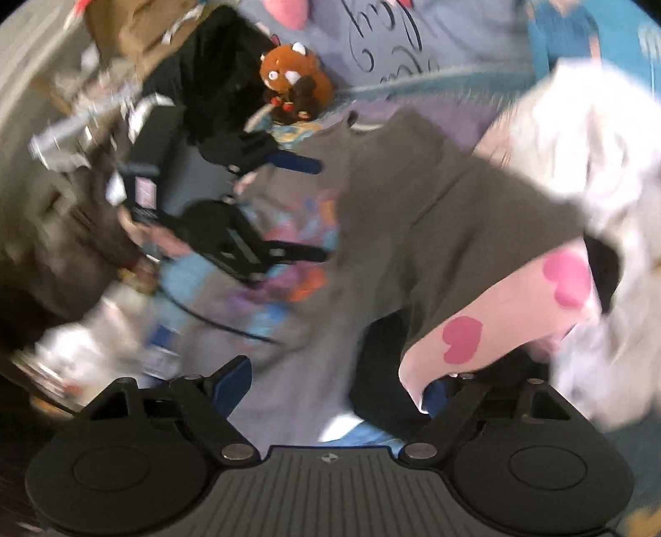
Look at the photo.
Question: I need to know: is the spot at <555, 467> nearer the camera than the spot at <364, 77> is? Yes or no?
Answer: Yes

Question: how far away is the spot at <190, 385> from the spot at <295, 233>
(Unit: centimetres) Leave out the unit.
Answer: 34.5

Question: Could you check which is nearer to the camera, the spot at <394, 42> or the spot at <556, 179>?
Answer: spot at <556, 179>

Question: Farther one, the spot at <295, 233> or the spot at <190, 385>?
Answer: spot at <295, 233>

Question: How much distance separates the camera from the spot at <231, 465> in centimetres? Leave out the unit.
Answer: 4.9

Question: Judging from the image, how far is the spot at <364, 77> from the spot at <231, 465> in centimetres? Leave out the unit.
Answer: 80.3

